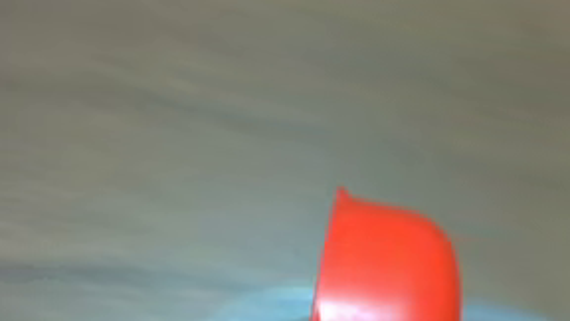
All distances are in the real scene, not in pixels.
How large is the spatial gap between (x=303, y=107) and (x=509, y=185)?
11.9 centimetres

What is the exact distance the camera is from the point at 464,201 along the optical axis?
33.3cm

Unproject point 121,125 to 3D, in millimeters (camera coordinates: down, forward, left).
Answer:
(-18, 350, 86)

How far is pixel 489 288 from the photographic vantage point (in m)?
0.311

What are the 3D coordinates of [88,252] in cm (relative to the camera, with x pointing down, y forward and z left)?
(4.5, 31.7, 9.6)

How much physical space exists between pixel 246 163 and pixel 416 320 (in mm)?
233

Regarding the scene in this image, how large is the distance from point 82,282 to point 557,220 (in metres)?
0.242

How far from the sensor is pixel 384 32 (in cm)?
38.2

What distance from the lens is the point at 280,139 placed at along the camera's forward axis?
348mm

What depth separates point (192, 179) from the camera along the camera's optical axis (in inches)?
13.24

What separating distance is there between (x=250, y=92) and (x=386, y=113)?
0.076 meters

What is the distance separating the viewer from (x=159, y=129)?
0.349 meters

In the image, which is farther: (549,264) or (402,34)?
(402,34)

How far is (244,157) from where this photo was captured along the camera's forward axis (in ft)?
1.123

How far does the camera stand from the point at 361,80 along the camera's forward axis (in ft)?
1.201

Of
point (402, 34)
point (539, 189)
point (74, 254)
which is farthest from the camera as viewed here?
point (402, 34)

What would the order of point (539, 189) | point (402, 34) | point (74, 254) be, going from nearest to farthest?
point (74, 254) → point (539, 189) → point (402, 34)

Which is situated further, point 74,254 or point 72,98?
point 72,98

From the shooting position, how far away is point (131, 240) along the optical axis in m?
0.320

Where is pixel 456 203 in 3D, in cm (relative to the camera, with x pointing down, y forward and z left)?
(2.3, 33.3, -9.0)

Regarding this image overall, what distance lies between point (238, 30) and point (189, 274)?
0.482 feet

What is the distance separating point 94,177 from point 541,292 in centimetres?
23.4
